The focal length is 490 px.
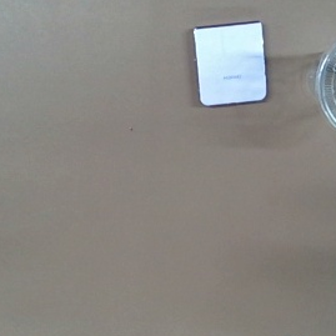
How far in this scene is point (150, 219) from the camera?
0.589m

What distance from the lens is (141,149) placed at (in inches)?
22.52

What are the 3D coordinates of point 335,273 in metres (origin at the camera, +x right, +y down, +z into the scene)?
(0.206, 0.131, 0.587)

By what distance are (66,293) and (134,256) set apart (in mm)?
102

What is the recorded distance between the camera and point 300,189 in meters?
0.569

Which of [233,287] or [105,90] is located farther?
[233,287]

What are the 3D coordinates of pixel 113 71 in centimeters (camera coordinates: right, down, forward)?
(-6.2, -11.0, 55.6)

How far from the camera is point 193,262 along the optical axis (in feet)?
1.959

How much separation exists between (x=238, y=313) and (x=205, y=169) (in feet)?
0.631

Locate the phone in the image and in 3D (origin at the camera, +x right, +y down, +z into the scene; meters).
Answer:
(229, 64), at (0.068, -0.114, 0.532)

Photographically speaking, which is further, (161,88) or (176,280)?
(176,280)

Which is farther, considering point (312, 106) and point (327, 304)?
point (327, 304)

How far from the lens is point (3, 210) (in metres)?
0.600

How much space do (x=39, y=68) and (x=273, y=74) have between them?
10.51 inches

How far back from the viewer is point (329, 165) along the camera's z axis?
56.0cm

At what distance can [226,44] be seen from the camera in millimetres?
528

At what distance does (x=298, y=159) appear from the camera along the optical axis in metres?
0.562

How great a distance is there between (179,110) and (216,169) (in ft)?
0.268
